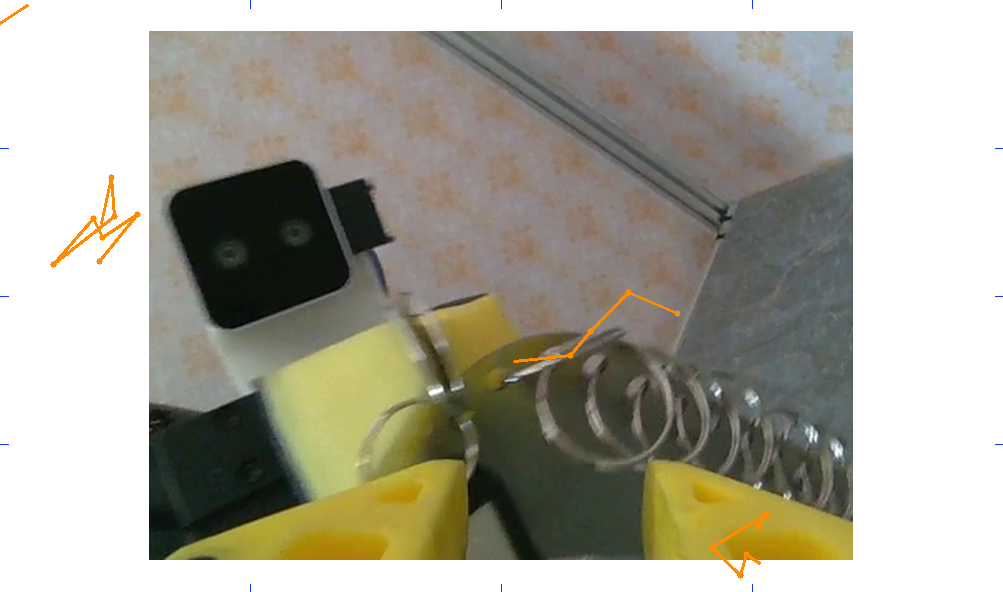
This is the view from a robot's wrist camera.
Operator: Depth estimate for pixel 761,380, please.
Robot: It's 60.6 cm away.
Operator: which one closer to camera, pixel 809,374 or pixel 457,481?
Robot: Pixel 457,481 is closer.
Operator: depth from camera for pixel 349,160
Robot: It's 78.0 cm away.
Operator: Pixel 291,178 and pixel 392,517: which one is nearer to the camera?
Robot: Pixel 392,517, I think.
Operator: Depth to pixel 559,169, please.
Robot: 85.6 cm or so.
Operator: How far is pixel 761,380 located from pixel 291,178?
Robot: I'd say 53.1 cm.
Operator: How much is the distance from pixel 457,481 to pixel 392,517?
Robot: It's about 1.3 cm.
